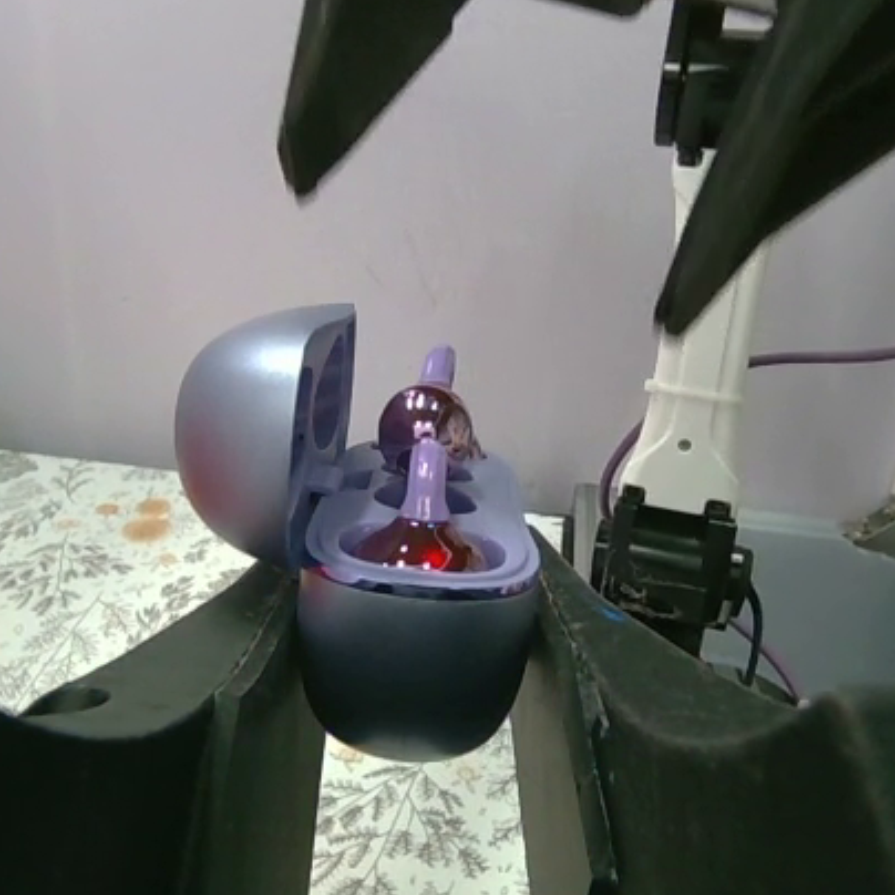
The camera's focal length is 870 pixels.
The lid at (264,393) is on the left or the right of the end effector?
Left.
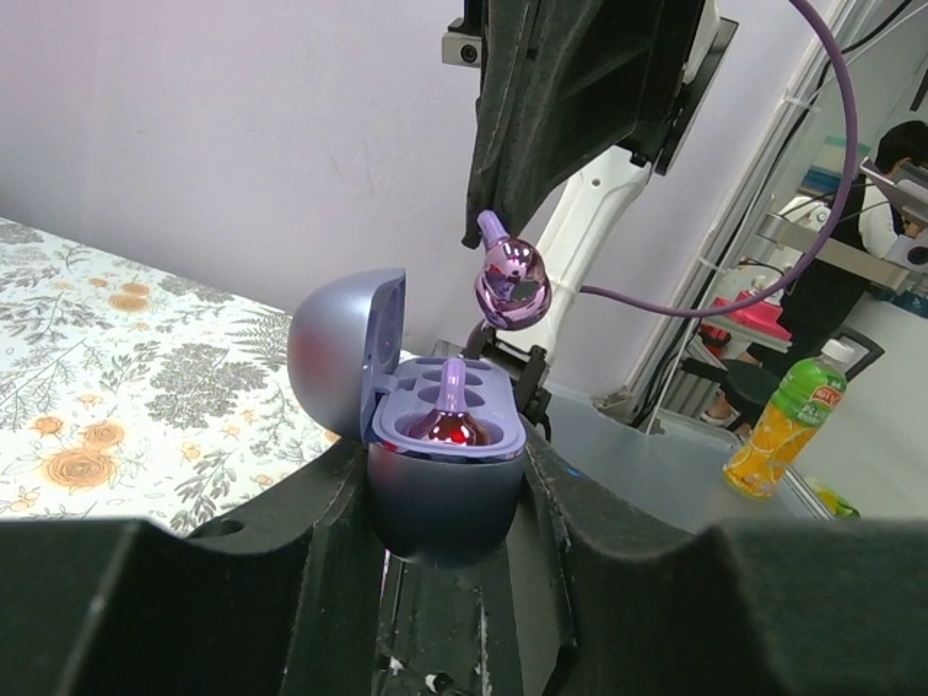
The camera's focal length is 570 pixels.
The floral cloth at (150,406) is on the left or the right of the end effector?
Left.
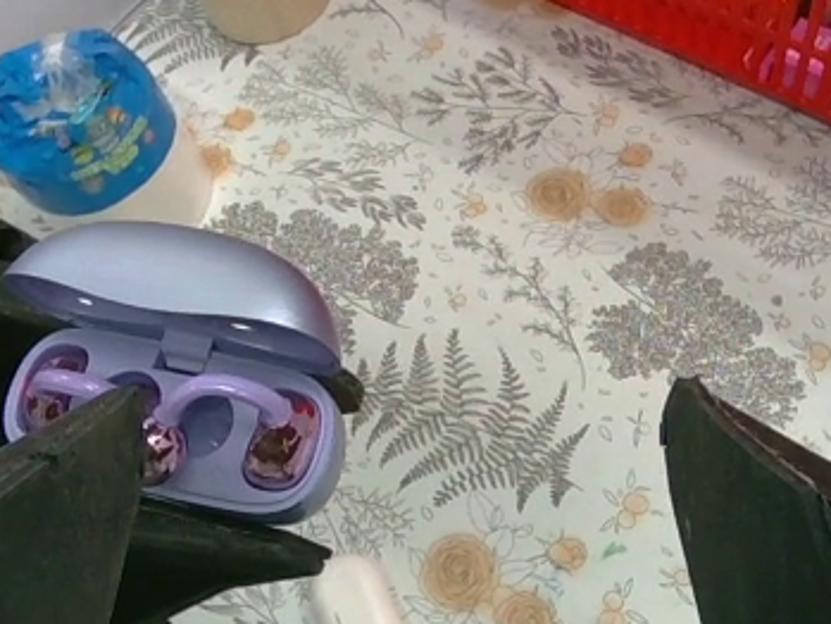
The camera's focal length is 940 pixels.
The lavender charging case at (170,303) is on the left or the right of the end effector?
Left.
